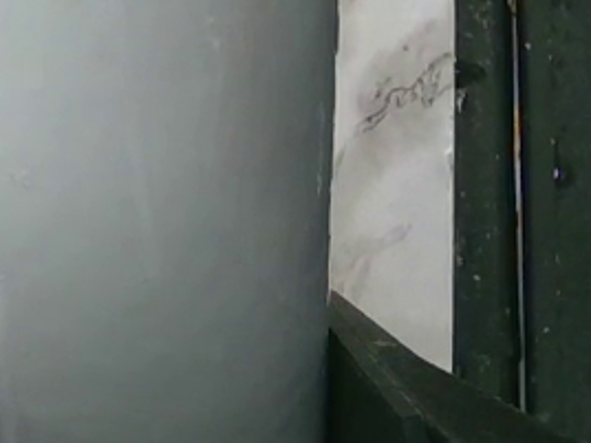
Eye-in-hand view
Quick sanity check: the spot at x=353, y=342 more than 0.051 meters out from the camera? Yes.
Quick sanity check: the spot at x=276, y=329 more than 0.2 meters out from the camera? No.
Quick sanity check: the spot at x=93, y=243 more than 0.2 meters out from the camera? No.
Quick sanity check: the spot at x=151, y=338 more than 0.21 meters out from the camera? No.
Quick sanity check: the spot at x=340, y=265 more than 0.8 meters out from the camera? No.
